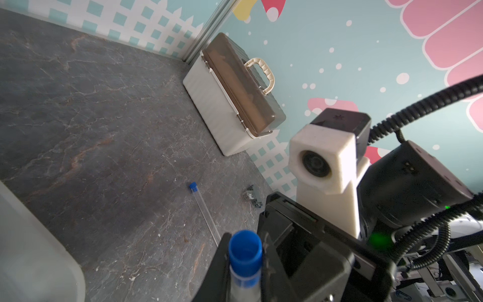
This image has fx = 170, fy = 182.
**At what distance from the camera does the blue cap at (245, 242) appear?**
approximately 7.7 centimetres

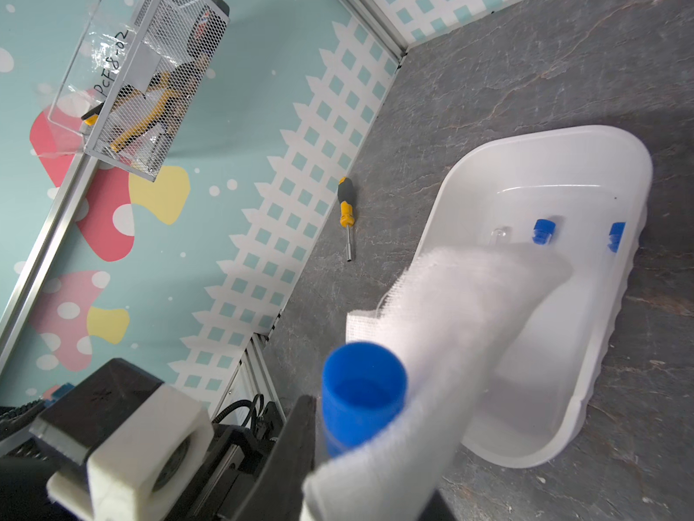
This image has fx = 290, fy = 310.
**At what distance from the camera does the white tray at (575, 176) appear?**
approximately 26.4 centimetres

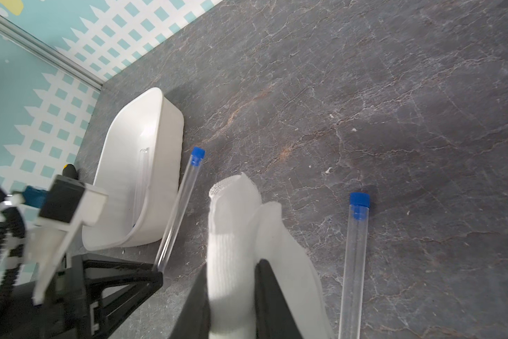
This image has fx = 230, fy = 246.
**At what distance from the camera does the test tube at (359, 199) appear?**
approximately 20.8 centimetres

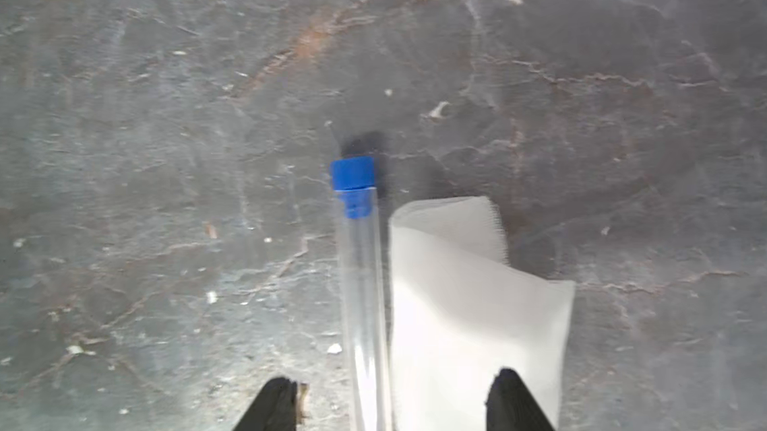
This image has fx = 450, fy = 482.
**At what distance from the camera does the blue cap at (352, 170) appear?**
approximately 17.1 centimetres

